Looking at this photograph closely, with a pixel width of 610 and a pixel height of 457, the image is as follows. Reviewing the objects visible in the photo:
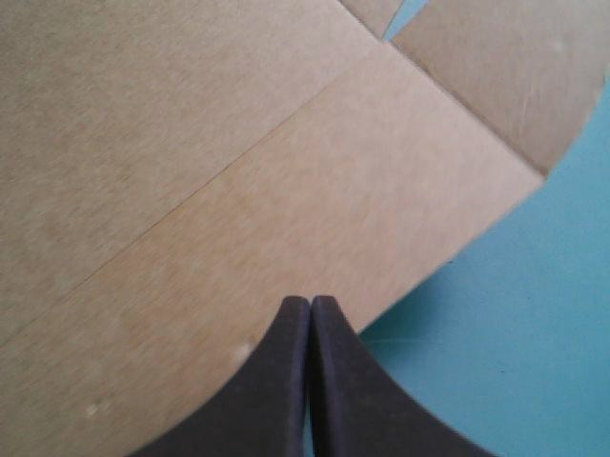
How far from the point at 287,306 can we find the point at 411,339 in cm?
16.4

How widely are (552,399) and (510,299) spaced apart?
5.4 centimetres

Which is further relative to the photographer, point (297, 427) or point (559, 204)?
point (559, 204)

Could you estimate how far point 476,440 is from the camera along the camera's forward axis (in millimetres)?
229

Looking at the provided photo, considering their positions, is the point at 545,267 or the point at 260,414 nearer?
the point at 260,414

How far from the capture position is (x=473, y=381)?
24.3 cm

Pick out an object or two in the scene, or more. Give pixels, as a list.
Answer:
- lid panel [192, 143]

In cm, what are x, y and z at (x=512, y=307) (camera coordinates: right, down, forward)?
(11.6, 5.7, 26.4)

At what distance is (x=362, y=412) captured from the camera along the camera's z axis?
70 mm

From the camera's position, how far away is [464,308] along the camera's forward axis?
0.865 ft

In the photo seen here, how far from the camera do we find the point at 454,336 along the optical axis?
255 millimetres

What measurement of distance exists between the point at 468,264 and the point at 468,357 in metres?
0.055

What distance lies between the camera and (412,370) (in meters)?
0.245

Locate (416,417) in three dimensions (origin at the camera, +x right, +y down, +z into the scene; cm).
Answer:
(1.7, 3.1, 7.0)

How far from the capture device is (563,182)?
31.2 centimetres

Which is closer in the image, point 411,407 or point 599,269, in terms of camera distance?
point 411,407

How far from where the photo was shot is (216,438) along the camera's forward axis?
0.062 metres
